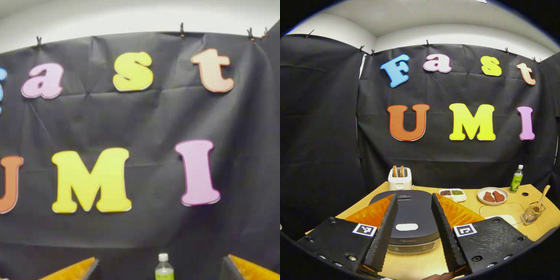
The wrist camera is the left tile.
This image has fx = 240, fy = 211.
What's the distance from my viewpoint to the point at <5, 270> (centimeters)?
About 81.8 cm.

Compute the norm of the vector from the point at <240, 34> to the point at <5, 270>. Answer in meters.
About 2.089 m.

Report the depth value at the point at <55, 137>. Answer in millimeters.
About 1067 mm.

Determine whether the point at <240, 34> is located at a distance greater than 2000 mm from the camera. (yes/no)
No.

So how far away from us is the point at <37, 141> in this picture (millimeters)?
About 1055 mm.

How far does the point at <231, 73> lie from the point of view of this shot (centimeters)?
About 113.2 cm.

